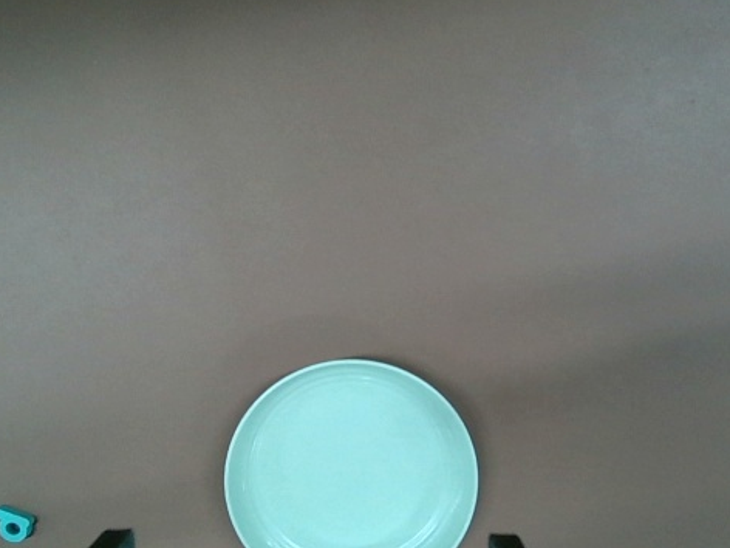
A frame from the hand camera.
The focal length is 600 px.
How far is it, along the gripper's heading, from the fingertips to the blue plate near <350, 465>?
About 12.3 inches, forward only.

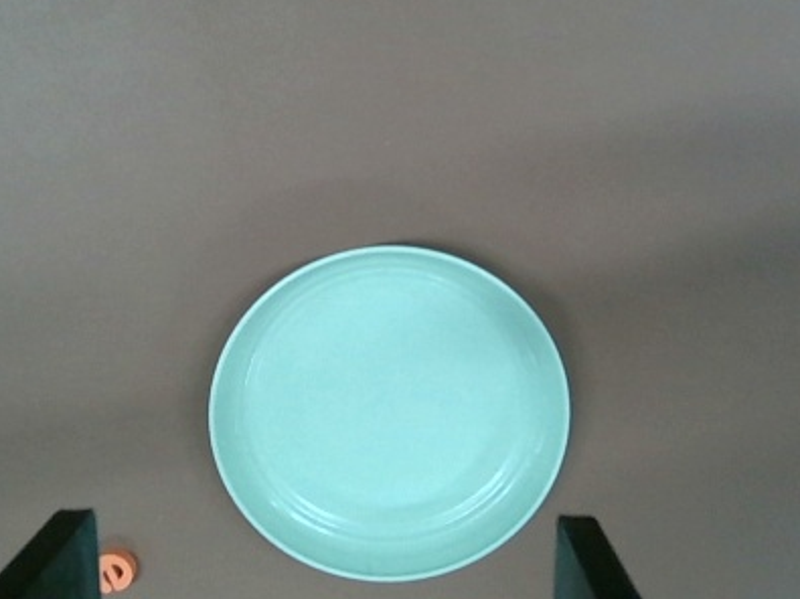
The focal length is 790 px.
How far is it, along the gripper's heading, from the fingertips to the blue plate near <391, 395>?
About 11.0 inches, forward only.

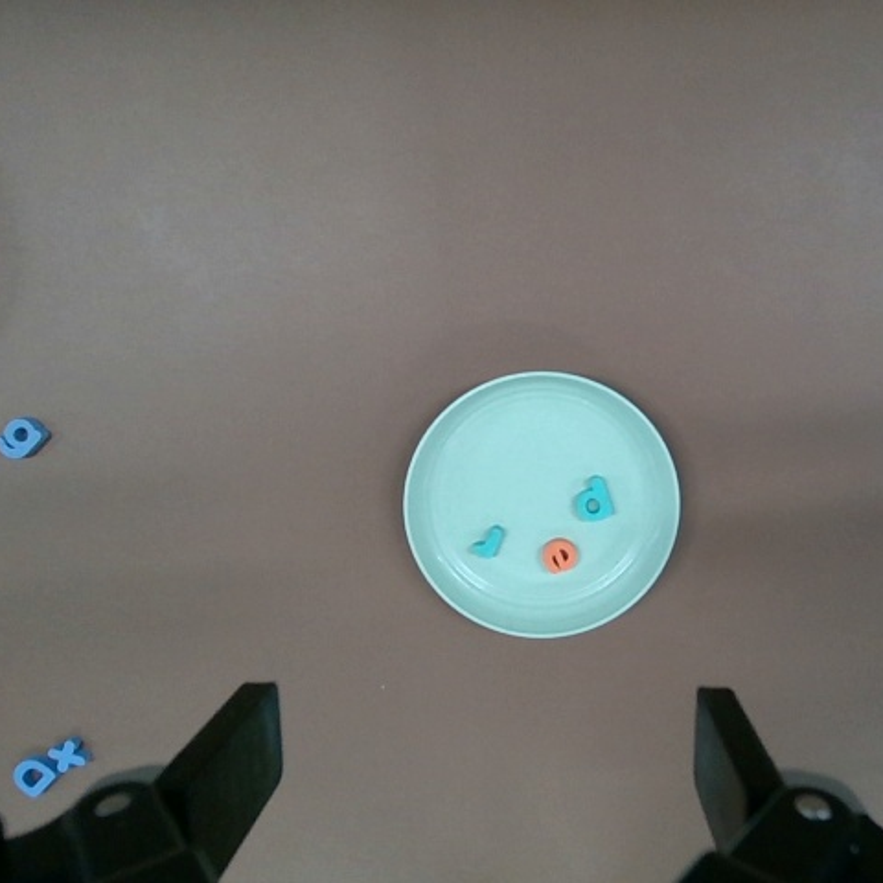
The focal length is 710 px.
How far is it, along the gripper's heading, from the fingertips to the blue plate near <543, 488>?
About 14.4 inches, forward only.

